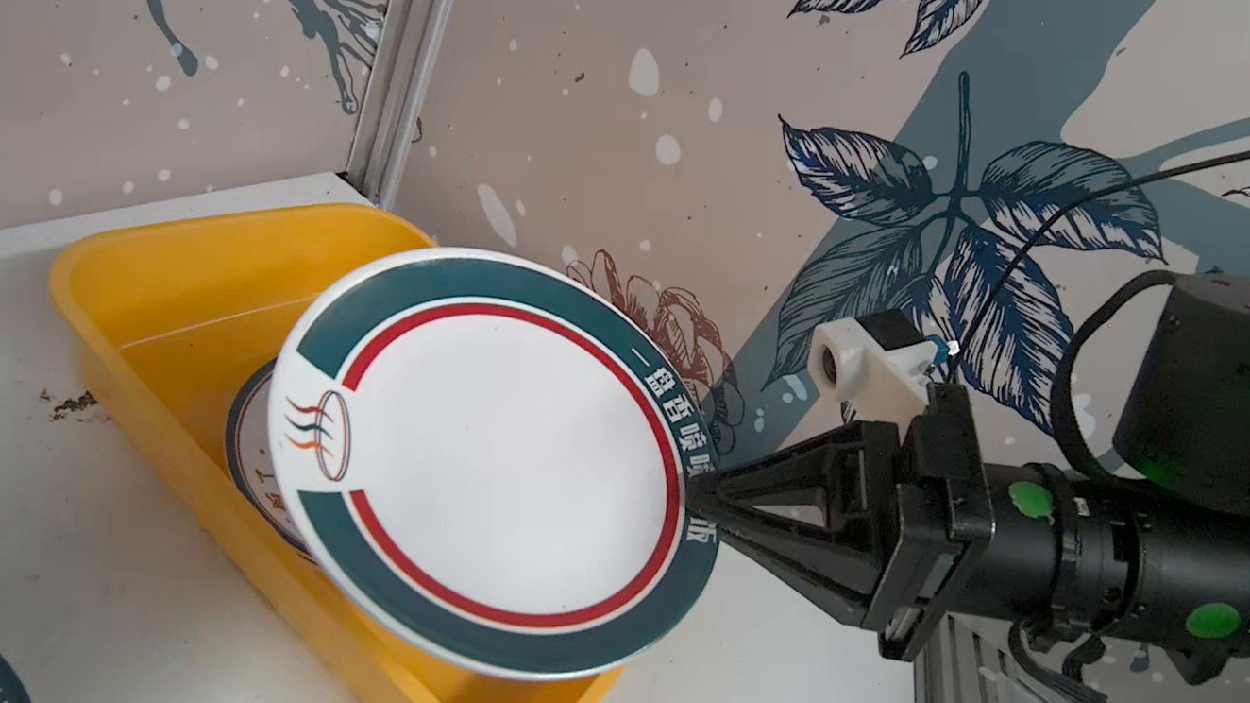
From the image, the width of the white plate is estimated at 18 centimeters.
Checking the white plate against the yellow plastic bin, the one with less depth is the white plate.
